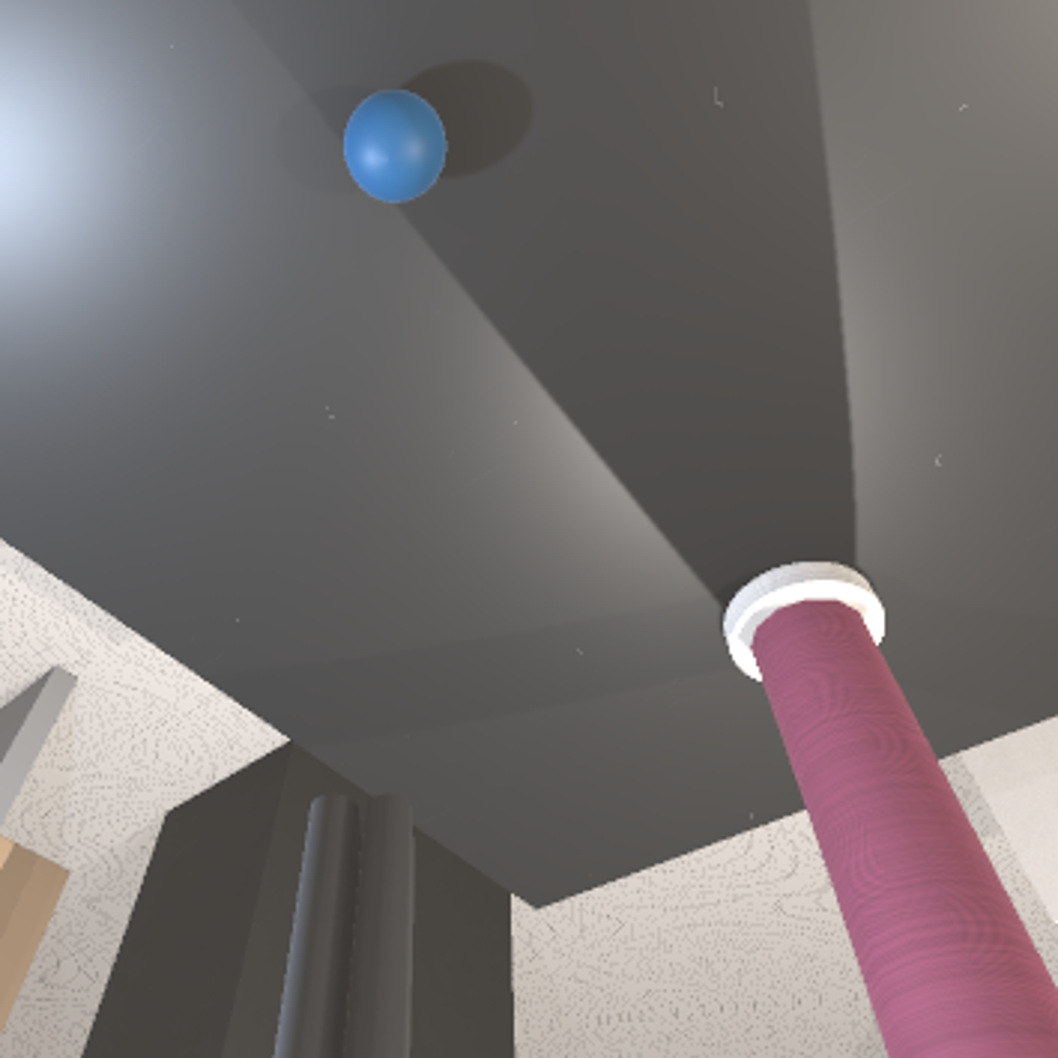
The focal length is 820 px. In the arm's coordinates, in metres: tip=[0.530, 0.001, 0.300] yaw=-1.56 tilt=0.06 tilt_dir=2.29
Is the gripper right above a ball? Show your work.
Ball: pixel (396, 144)
Spot straight below the gripper: (447, 188)
Offset right in the picture ≈ -0.019 m
Offset up in the picture ≈ 0.027 m
Picture right, in the arm's axes = (cos(yaw), sin(yaw)) = (cos(-1.56), sin(-1.56)) = (0.011, -1.000)
Picture up, in the arm's axes = (-sin(yaw), cos(yaw)) = (1.000, 0.011)
Move = offset right × picture right + offset up × picture up = -0.019 × (0.011, -1.000) + 0.027 × (1.000, 0.011) = (0.027, 0.019) m
Goal = tip + move = (0.530, 0.001) + (0.027, 0.019) = (0.557, 0.020) m
Distance to move = √(0.027² + 0.019²) = 0.033 m
Lined up (within 0.02 m)? 0.033 ≥ 0.02, so no
